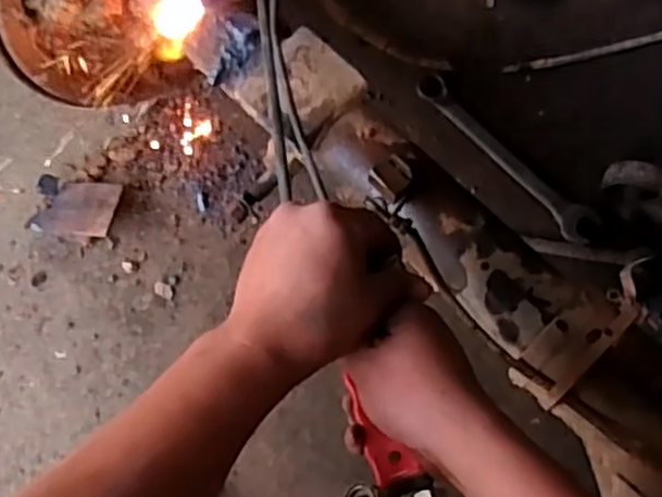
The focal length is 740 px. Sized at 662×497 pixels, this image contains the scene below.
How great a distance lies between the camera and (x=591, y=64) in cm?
79.2

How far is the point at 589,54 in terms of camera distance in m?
0.80

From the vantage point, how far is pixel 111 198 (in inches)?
31.48

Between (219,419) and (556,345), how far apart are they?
0.906 feet

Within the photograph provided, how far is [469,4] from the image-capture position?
2.786 ft

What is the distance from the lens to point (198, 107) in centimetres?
85.1

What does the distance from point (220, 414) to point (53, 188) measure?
1.714 ft

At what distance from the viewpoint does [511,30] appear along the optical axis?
83.5 cm

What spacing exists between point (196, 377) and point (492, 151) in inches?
20.20

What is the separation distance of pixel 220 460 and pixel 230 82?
0.37 metres

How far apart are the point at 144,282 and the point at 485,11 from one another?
18.80 inches

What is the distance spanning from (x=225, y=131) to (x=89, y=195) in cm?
15.8

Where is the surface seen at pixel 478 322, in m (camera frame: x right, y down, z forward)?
(0.119, 0.059, 0.576)

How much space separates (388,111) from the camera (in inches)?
33.03

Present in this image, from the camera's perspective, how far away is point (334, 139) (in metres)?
0.62

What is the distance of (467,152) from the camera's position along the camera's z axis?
80.5 cm

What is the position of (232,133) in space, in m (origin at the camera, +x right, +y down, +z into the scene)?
(-0.104, -0.122, 0.837)

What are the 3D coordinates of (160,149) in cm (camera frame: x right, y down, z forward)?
(-18.2, -10.4, 84.2)
